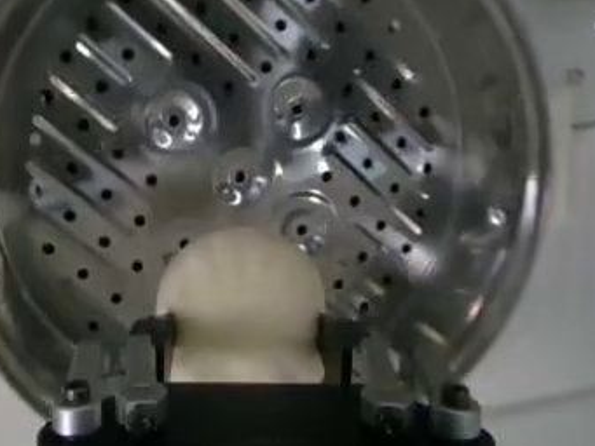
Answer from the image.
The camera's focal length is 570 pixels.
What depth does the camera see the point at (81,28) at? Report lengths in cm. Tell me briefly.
Estimated at 28.6 cm.

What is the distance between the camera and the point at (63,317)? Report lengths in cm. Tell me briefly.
Approximately 32.1 cm.

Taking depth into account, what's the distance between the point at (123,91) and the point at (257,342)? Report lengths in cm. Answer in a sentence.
They're about 15.9 cm apart.

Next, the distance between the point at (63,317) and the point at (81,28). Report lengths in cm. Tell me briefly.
Roughly 16.4 cm.

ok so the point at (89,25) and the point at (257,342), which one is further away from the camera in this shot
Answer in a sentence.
I think the point at (89,25).

